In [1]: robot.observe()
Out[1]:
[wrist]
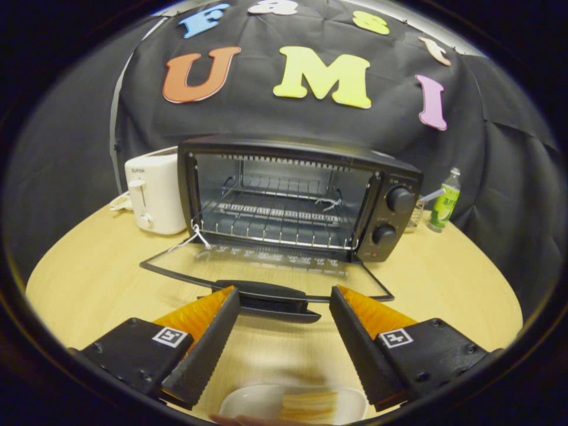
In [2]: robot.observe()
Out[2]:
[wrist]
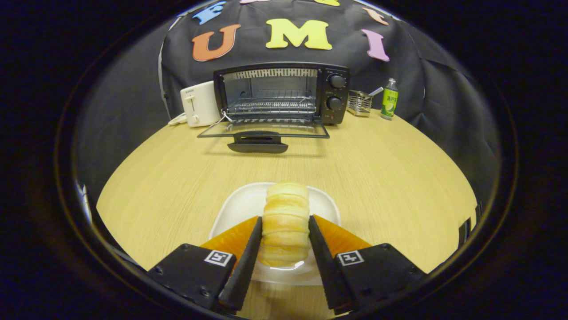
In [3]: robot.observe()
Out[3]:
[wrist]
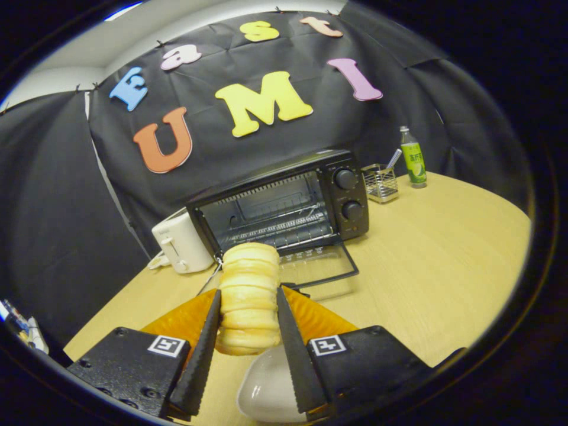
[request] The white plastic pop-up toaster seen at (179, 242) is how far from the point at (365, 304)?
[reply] approx. 39.0 centimeters
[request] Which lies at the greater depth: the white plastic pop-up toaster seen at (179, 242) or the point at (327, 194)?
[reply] the white plastic pop-up toaster seen at (179, 242)
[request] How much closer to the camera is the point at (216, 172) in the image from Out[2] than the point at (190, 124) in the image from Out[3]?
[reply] 46.3 centimeters
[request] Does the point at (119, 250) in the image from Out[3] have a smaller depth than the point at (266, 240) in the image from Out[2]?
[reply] no
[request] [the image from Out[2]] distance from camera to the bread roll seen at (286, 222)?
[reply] approx. 12.0 centimeters
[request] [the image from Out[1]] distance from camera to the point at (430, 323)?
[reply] approx. 5.9 centimeters
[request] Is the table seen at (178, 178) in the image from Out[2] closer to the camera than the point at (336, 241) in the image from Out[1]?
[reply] yes
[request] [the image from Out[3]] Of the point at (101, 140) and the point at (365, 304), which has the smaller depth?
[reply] the point at (365, 304)
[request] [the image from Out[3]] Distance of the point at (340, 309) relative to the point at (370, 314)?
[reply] approx. 4.0 centimeters
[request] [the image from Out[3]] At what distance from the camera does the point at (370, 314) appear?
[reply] approx. 18.1 centimeters
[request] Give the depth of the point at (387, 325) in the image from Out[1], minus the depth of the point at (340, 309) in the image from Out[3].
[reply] -12.8 centimeters
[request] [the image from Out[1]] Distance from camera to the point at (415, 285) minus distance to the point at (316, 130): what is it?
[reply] approx. -32.8 centimeters
